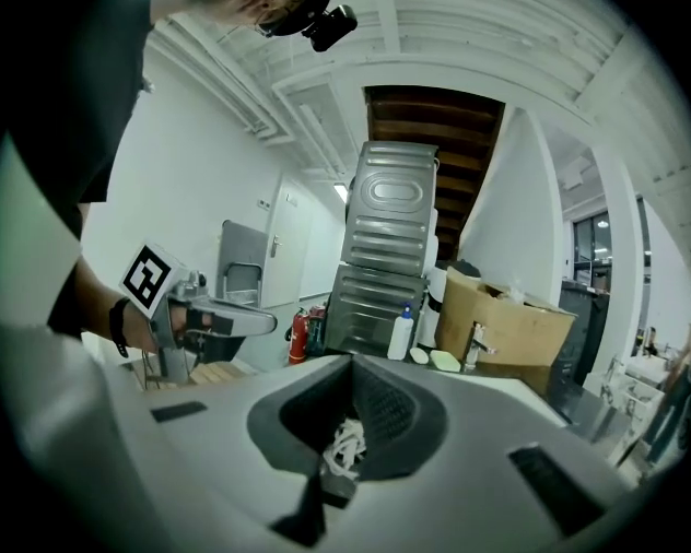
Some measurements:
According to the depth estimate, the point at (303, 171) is 2.5 metres from the camera.
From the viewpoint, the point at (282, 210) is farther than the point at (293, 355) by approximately 1.1 metres.
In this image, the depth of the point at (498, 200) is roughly 1.2 metres.
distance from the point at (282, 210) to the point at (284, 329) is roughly 1.8 metres
